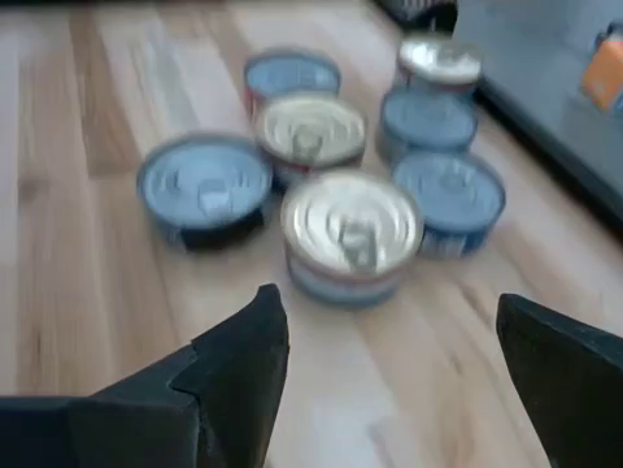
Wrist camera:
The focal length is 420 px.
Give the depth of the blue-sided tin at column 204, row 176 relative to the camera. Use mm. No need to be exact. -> That's 278 mm.
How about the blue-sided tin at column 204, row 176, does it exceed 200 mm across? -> Nope
